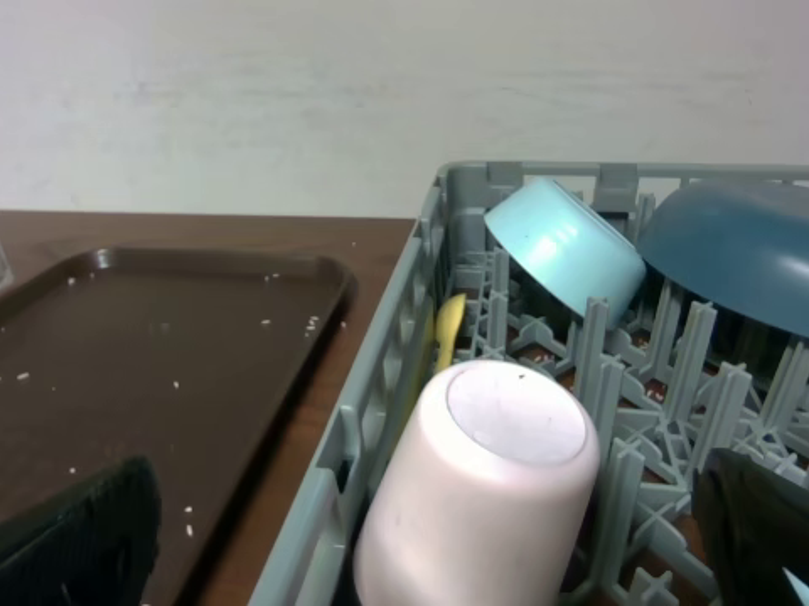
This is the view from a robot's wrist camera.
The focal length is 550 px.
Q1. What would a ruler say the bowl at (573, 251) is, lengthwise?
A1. Approx. 4.1 in.

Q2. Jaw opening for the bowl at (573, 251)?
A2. Approx. 2.2 in.

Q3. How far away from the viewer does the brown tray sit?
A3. Approx. 18.1 in.

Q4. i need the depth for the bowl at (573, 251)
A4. Approx. 13.0 in.

